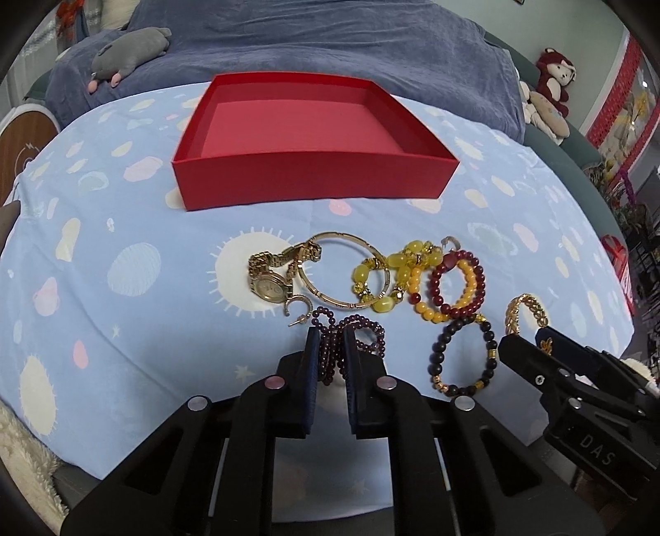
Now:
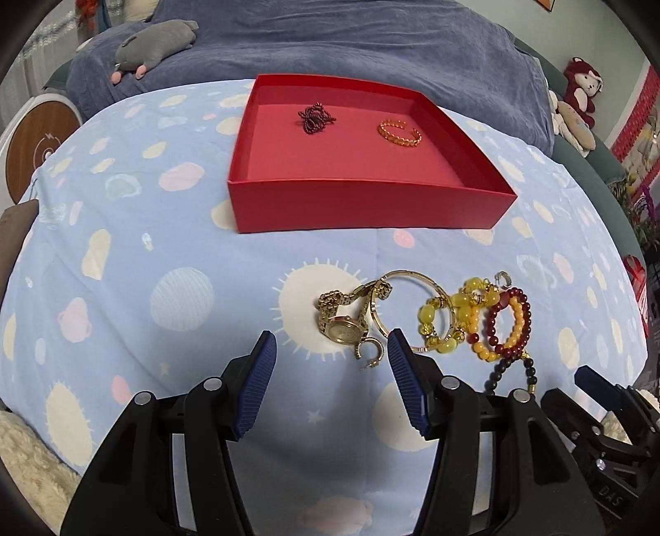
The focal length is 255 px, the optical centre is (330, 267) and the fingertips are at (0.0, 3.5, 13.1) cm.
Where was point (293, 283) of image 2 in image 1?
[229, 249]
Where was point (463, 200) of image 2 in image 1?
[401, 167]
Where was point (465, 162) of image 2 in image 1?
[409, 136]
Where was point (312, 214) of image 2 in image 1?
[251, 188]
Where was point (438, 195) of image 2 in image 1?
[375, 163]
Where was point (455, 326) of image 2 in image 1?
[392, 285]
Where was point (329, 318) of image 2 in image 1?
[257, 275]
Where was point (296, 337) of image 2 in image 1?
[229, 296]
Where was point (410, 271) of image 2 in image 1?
[341, 233]
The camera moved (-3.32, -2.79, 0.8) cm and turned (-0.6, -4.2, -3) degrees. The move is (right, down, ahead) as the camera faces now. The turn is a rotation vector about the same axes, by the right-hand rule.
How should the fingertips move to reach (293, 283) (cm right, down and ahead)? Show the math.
Same point in image 1: (229, 249)
Lens distortion: too large to triangulate
Estimated depth ≈ 16.4 cm
Right of the camera = (x - centre x) × depth / focal length = (293 - 330) × 16.4 / 255 = -2.4 cm
Down from the camera = (y - centre y) × depth / focal length = (283 - 267) × 16.4 / 255 = 1.0 cm
From the fingertips = (right, down, depth) - fingertips = (-2.4, 1.0, 16.4) - (0.0, 3.5, 13.1) = (-2.4, -2.5, 3.3) cm
Would closing now pinch that exact spot? no
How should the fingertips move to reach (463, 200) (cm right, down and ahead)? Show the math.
Same point in image 1: (401, 167)
Lens distortion: too large to triangulate
Estimated depth ≈ 18.0 cm
Right of the camera ≈ 10.7 cm
Down from the camera ≈ -5.4 cm
From the fingertips = (right, down, depth) - fingertips = (10.7, -5.4, 18.0) - (0.0, 3.5, 13.1) = (10.7, -8.9, 4.9) cm
Would closing now pinch that exact spot? no
